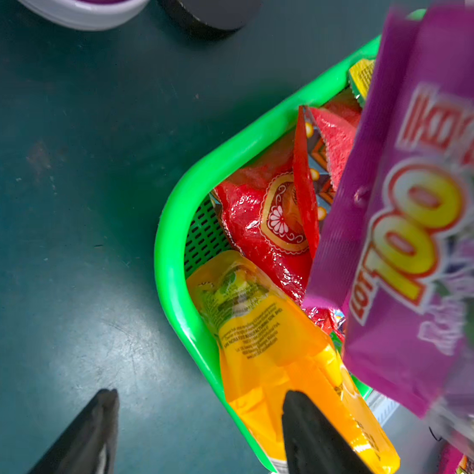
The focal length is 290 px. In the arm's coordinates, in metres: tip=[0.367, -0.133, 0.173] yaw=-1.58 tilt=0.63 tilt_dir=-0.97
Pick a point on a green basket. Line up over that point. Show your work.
Green basket: pixel (201, 237)
Spot straight below the gripper: (100, 291)
Offset right in the image ≈ 0.072 m
Offset up in the image ≈ 0.041 m
Image right, in the arm's axes = (cos(yaw), sin(yaw)) = (cos(-1.58), sin(-1.58)) = (-0.009, -1.000)
Image up, in the arm's axes = (-sin(yaw), cos(yaw)) = (1.000, -0.009)
Move = offset right × image right + offset up × image up = 0.072 × (-0.009, -1.000) + 0.041 × (1.000, -0.009) = (0.040, -0.072) m
Target = tip + move = (0.367, -0.133) + (0.040, -0.072) = (0.407, -0.205) m
Distance to move = √(0.040² + (-0.072)²) = 0.082 m
Lined up before moving (within 0.02 m)? 0.082 ≥ 0.02, so no
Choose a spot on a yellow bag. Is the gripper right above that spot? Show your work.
Yellow bag: pixel (278, 352)
Spot straight below the gripper: (100, 291)
Offset right in the image ≈ 0.061 m
Offset up in the image ≈ -0.008 m
Image right, in the arm's axes = (cos(yaw), sin(yaw)) = (cos(-1.58), sin(-1.58)) = (-0.009, -1.000)
Image up, in the arm's axes = (-sin(yaw), cos(yaw)) = (1.000, -0.009)
Move = offset right × image right + offset up × image up = 0.061 × (-0.009, -1.000) + (-0.008) × (1.000, -0.009) = (-0.009, -0.061) m
Target = tip + move = (0.367, -0.133) + (-0.009, -0.061) = (0.358, -0.194) m
Distance to move = √((-0.009)² + (-0.061)²) = 0.062 m
Lined up (within 0.02 m)? 0.062 ≥ 0.02, so no
